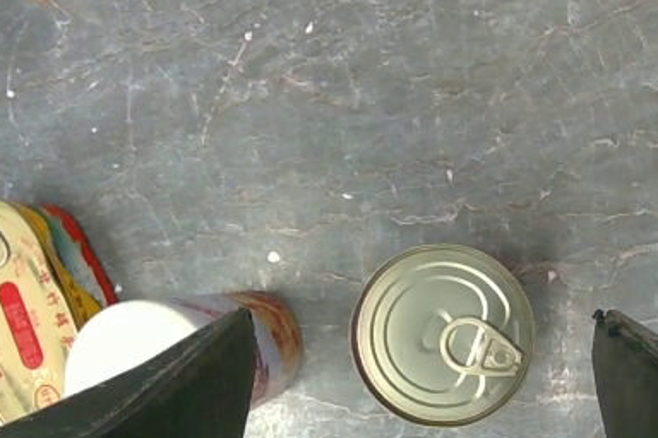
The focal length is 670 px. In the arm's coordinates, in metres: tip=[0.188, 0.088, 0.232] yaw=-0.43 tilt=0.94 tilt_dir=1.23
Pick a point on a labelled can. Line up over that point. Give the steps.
Labelled can: at (442, 337)
Going straight down, the gripper lands at: (463, 314)
Gap right in the picture ≈ -0.009 m
Gap up in the picture ≈ -0.010 m
Picture right, in the arm's axes = (cos(yaw), sin(yaw)) = (cos(-0.43), sin(-0.43)) = (0.909, -0.417)
Picture up, in the arm's axes = (-sin(yaw), cos(yaw)) = (0.417, 0.909)
Move = gap right · picture right + gap up · picture up = -0.009 · (0.909, -0.417) + (-0.010) · (0.417, 0.909) = (-0.012, -0.005) m
New position = tip + move = (0.188, 0.088) + (-0.012, -0.005) = (0.176, 0.083) m
Length of the move = √((-0.012)² + (-0.005)²) = 0.013 m
Lined up before moving (within 0.02 m)? 0.013 < 0.02, so yes
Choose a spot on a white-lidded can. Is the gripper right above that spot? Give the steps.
White-lidded can: at (131, 332)
Going straight down, the gripper lands at: (463, 314)
Gap right in the picture ≈ -0.132 m
Gap up in the picture ≈ -0.007 m
Picture right, in the arm's axes = (cos(yaw), sin(yaw)) = (cos(-0.43), sin(-0.43)) = (0.909, -0.417)
Picture up, in the arm's axes = (-sin(yaw), cos(yaw)) = (0.417, 0.909)
Move = gap right · picture right + gap up · picture up = -0.132 · (0.909, -0.417) + (-0.007) · (0.417, 0.909) = (-0.123, 0.049) m
New position = tip + move = (0.188, 0.088) + (-0.123, 0.049) = (0.065, 0.137) m
Length of the move = √((-0.123)² + 0.049²) = 0.132 m
Lined up (within 0.02 m)? 0.132 ≥ 0.02, so no
